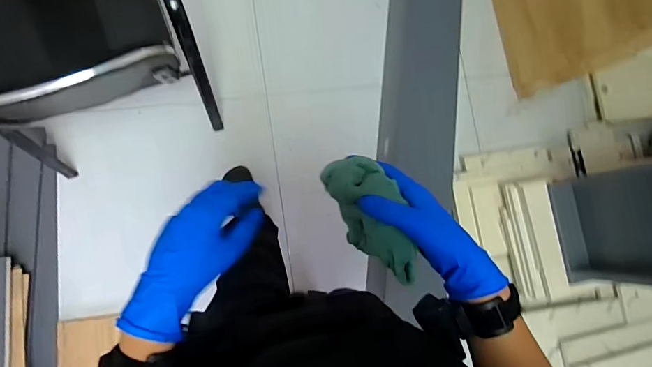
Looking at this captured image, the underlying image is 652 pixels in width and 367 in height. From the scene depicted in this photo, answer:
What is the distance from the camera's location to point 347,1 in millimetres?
1597

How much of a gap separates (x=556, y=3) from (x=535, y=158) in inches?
22.07

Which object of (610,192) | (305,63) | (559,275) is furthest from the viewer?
(305,63)

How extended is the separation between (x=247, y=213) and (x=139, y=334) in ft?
0.467

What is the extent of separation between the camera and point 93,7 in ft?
3.416

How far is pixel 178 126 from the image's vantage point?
1453mm

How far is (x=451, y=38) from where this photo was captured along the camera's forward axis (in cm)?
133.7

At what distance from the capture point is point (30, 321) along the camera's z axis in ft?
3.891

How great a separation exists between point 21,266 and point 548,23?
191.3cm

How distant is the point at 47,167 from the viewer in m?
1.264

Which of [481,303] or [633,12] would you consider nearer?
[481,303]

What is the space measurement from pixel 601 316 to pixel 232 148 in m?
1.423

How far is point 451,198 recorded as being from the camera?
139.8 cm

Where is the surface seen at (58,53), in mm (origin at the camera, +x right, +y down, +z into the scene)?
(-672, -327, 1033)

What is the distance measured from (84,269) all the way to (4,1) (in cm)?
78.6

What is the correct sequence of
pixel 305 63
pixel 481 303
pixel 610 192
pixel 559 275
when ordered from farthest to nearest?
pixel 305 63 → pixel 559 275 → pixel 610 192 → pixel 481 303

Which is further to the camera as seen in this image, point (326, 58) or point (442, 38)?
point (326, 58)

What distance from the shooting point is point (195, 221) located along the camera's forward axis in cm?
39.7

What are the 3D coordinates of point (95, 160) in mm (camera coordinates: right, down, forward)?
(-759, -75, 1350)

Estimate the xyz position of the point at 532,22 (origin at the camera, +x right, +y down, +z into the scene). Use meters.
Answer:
(0.791, -0.615, 1.569)

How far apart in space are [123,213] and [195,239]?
1.158m

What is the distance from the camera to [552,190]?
1.422 meters

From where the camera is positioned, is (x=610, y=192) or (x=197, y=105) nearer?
(x=610, y=192)
